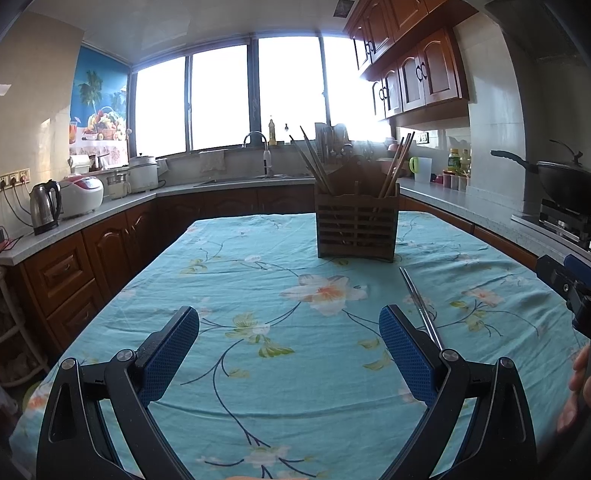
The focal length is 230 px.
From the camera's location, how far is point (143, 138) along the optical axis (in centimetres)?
185.0

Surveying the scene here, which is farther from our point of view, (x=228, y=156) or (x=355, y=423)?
(x=228, y=156)

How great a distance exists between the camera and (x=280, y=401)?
0.505 feet

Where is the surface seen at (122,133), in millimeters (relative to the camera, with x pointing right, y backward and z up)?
(-1701, -1655, 1063)

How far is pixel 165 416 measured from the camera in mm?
124

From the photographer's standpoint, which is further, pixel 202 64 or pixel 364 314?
pixel 202 64

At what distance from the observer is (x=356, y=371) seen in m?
0.180

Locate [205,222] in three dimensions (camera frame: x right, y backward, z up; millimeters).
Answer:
(-280, -687, 55)

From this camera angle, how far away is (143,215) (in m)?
1.215

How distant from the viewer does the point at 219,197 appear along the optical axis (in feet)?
4.552

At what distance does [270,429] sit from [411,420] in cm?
10.8

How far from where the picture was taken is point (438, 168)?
1.373 meters

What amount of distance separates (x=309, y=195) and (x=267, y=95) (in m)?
1.178

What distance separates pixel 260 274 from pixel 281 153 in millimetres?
1669

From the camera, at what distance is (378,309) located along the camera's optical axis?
0.879 ft

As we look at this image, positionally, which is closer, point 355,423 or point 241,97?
point 355,423

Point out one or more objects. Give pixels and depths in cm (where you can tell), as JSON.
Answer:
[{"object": "sink tap", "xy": [267, 162], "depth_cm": 171.8}, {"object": "holder", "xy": [356, 230], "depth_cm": 39.4}, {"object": "kettle", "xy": [45, 207]}]

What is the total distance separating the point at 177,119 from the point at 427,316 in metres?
2.413
